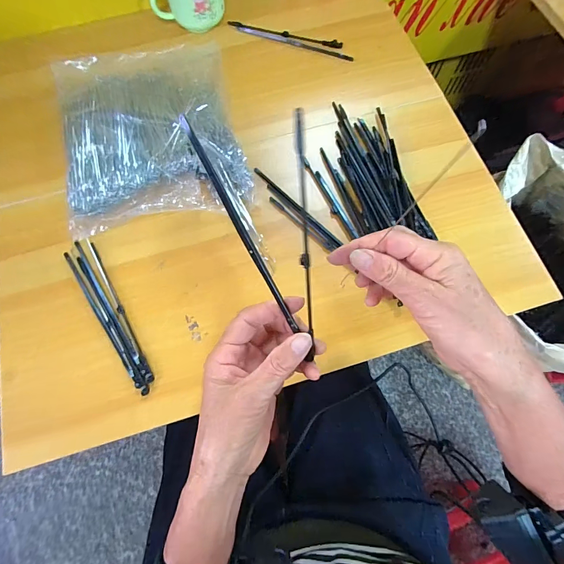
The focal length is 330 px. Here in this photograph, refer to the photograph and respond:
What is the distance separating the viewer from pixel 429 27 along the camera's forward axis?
67.6 centimetres

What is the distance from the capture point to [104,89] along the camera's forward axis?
412 millimetres

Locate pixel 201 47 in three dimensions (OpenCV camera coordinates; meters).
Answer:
(-0.115, -0.333, 0.471)

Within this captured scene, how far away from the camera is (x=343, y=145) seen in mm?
419

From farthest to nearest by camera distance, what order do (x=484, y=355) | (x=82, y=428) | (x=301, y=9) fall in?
(x=301, y=9), (x=82, y=428), (x=484, y=355)

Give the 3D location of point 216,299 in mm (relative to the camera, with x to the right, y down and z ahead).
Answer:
(-71, 20, 362)

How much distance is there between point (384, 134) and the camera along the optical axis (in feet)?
1.358

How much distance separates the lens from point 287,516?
0.394m

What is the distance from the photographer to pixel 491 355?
199 mm

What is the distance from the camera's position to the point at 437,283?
21.8 centimetres

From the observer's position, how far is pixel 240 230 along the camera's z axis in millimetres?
221

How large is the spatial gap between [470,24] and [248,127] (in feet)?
2.024

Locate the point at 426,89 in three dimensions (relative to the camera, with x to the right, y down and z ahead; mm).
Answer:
(191, -255, 438)

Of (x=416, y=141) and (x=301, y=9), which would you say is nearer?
(x=416, y=141)

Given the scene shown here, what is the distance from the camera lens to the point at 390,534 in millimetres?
384

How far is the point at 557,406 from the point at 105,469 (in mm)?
891

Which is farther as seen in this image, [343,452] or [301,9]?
[301,9]

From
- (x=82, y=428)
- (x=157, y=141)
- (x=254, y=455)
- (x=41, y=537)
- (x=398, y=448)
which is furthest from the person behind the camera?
(x=41, y=537)

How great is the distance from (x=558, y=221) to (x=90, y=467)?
3.721 ft

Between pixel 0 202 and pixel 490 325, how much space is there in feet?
1.719

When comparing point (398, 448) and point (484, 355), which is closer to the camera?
point (484, 355)

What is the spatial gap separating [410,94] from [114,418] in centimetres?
51.9

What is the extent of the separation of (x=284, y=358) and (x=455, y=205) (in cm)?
29.6
